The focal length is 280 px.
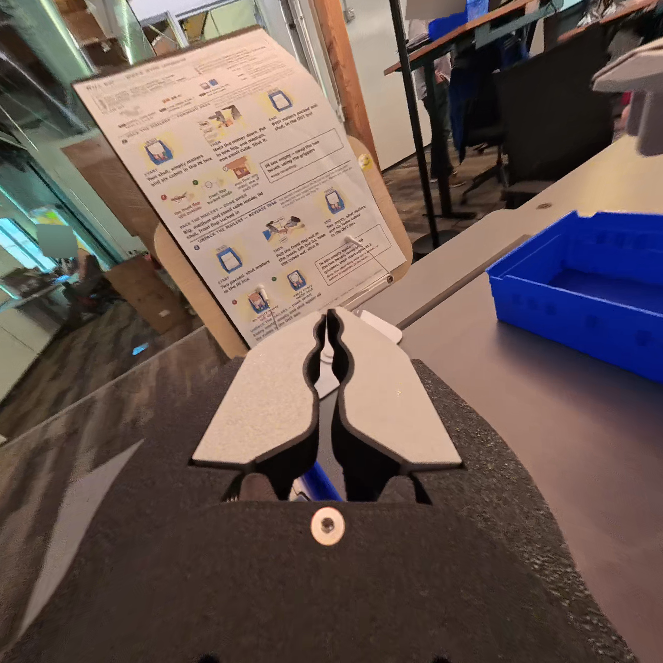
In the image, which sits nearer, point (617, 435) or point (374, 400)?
point (374, 400)

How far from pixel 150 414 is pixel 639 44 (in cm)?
629.1

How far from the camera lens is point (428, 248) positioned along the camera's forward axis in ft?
7.012

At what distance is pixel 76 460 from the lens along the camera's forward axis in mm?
1829

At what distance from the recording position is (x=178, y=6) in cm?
267.4

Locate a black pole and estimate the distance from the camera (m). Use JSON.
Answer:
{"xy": [414, 125], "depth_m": 1.723}

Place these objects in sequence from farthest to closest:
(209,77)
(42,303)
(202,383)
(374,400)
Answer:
1. (42,303)
2. (202,383)
3. (209,77)
4. (374,400)

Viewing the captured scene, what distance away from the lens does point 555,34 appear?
3177mm

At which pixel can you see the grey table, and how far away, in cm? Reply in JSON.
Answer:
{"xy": [502, 412], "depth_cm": 35.9}

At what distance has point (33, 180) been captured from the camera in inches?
189.56

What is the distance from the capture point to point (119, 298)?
4976mm

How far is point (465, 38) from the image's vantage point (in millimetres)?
1802

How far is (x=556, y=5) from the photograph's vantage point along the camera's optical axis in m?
1.939

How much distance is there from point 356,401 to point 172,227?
0.369 meters

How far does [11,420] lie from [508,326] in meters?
4.219

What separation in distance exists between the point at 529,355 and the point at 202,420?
0.469m

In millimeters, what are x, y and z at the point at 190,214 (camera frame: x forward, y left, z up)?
(352, 178, 149)

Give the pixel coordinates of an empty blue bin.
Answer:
[574,287]

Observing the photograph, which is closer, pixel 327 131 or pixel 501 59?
pixel 327 131

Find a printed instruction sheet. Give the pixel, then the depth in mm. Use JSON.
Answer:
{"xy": [244, 172], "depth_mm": 371}

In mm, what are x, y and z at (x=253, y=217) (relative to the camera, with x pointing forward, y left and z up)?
(378, 105, 155)
